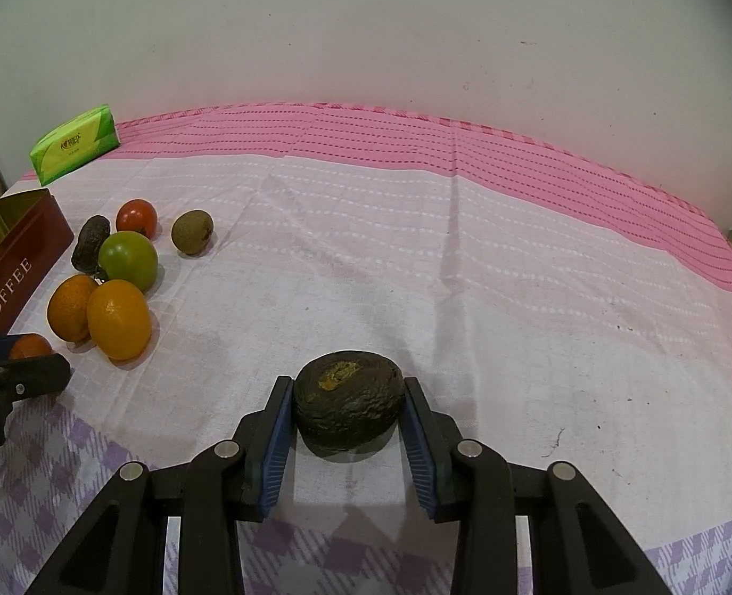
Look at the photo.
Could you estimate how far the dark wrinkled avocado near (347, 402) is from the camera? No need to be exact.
10 cm
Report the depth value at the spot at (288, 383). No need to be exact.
11 cm
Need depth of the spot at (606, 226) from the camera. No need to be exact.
22 cm
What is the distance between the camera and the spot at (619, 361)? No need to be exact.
14 cm
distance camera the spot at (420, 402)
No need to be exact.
10 cm
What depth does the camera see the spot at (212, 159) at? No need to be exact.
26 cm
